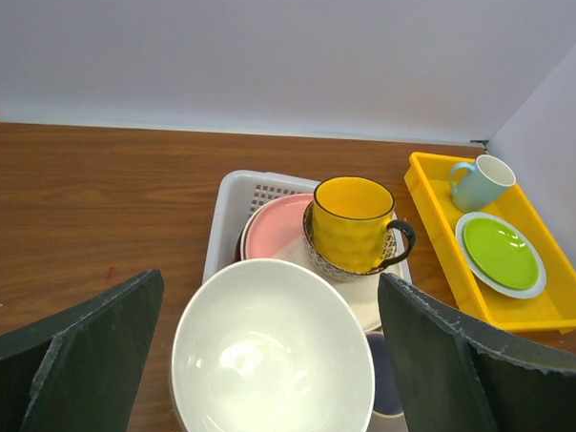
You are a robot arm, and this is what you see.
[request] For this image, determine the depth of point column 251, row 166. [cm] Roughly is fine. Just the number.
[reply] 69
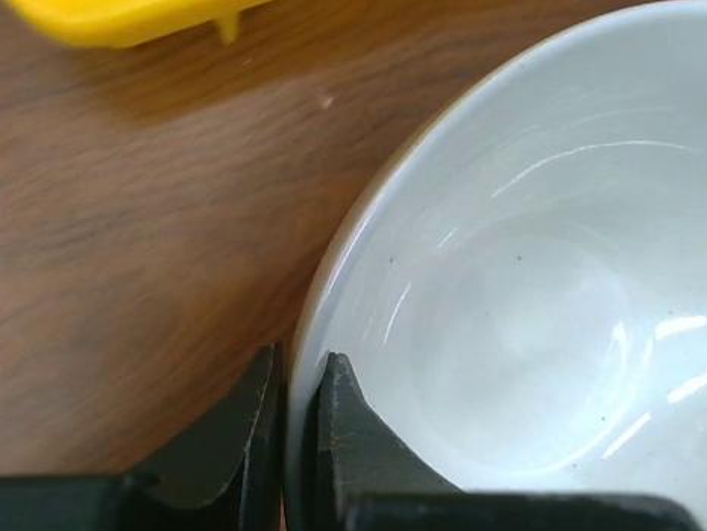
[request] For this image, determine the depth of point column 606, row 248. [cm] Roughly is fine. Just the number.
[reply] 20
